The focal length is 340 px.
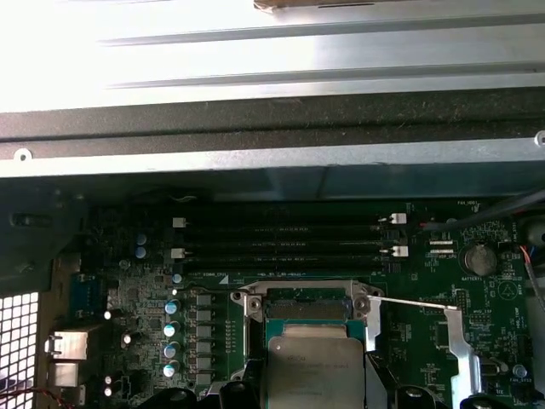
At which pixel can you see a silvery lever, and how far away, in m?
(461,345), 0.167 m

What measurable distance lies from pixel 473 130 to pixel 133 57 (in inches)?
11.00

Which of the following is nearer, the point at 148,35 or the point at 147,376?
the point at 147,376

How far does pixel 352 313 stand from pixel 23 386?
0.202 metres

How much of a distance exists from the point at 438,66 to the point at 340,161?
0.229 meters

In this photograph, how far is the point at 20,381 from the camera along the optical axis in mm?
196

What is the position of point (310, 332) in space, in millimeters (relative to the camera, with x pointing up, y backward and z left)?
(-58, -158, -18)

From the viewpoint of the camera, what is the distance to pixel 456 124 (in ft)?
0.278

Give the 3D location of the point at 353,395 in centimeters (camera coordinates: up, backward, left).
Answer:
(-8.1, -14.4, -3.5)

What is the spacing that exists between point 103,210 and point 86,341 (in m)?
0.089

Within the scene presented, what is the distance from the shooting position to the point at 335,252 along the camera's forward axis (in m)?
0.228

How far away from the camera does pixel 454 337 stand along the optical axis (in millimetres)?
171

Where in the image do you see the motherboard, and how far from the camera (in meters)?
(214, 342), 0.228 meters

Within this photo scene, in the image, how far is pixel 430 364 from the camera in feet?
0.714

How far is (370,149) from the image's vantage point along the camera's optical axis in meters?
0.086

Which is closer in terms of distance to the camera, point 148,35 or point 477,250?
point 477,250

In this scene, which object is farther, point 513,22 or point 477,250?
point 513,22

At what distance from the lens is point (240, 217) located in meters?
0.237

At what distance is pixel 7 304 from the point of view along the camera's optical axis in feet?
0.604
